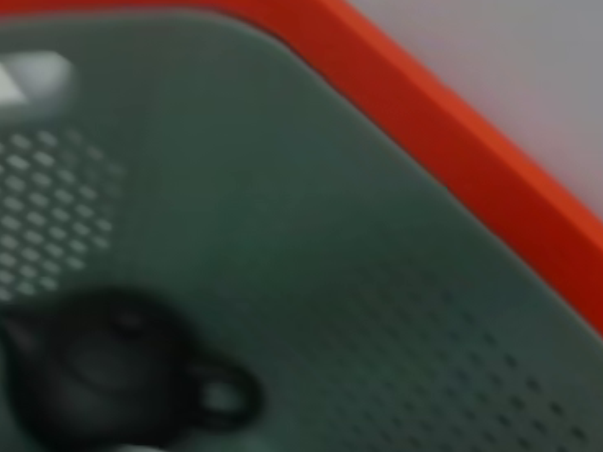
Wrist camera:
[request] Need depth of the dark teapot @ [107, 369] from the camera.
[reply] 370mm
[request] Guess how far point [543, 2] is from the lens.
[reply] 302mm
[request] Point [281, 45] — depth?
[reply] 345mm
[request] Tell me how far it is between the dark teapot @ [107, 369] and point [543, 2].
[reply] 200mm
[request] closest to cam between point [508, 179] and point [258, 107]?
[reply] point [508, 179]
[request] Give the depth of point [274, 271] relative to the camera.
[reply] 387mm
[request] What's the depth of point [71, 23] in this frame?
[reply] 326mm
